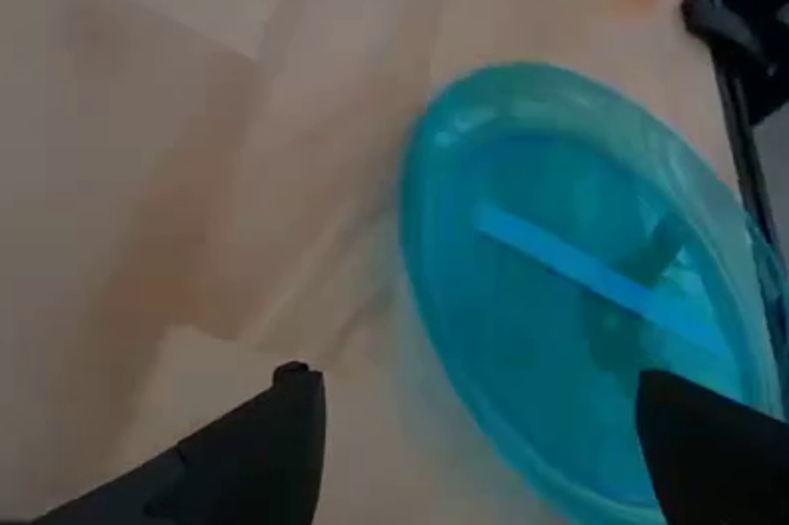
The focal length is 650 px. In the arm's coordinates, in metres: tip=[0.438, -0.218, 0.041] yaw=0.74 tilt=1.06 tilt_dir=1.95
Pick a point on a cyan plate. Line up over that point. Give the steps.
Cyan plate: pixel (590, 304)
Going straight down, the gripper lands at: (396, 463)
Offset right in the image ≈ 0.059 m
Offset up in the image ≈ 0.057 m
Image right, in the arm's axes = (cos(yaw), sin(yaw)) = (cos(0.74), sin(0.74)) = (0.738, 0.674)
Image up, in the arm's axes = (-sin(yaw), cos(yaw)) = (-0.674, 0.738)
Move = offset right * image right + offset up * image up = 0.059 * (0.738, 0.674) + 0.057 * (-0.674, 0.738) = (0.005, 0.082) m
Target = tip + move = (0.438, -0.218) + (0.005, 0.082) = (0.443, -0.136) m
Distance to move = sqrt(0.005^2 + 0.082^2) = 0.082 m
Lined up already (within 0.02 m)? 0.082 >= 0.02, so no
